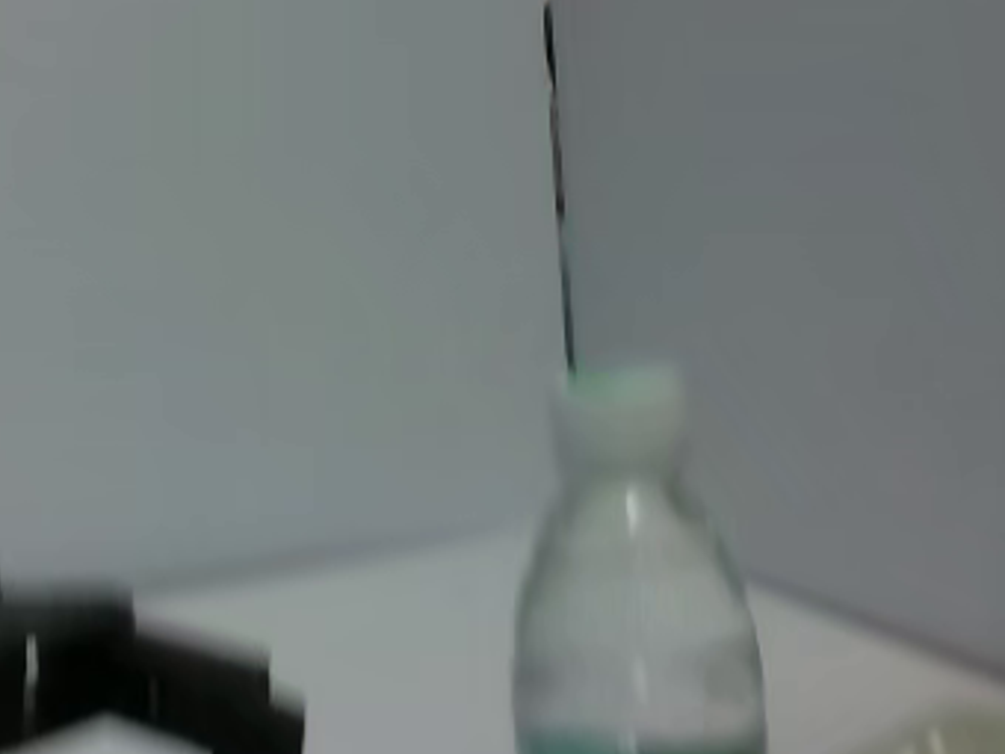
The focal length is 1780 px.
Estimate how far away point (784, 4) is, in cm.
76.1
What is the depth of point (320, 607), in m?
0.856
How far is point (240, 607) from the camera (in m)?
0.865
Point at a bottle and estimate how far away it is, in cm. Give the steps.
Position in the image: (636, 646)
Opposite edges: (514, 684), (762, 674)
Apparent size = √((762 - 514)² + (684 - 674)²) = 248 px
Real size ≈ 5.8 cm
Distance = focal length · real size / apparent size = 1780 · 5.8 / 248 = 41.6 cm
